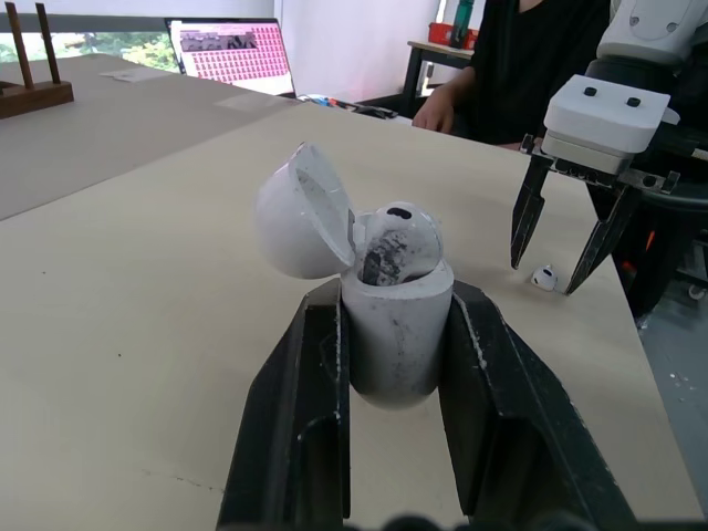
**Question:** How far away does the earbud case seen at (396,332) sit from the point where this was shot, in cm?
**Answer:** 7.4 centimetres

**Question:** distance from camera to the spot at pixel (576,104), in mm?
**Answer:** 202 millimetres

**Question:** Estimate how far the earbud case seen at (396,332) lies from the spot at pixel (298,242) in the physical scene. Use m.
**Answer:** 0.023 metres

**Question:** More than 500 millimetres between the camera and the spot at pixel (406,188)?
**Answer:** no

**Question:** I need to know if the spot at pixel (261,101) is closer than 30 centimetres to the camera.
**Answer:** no

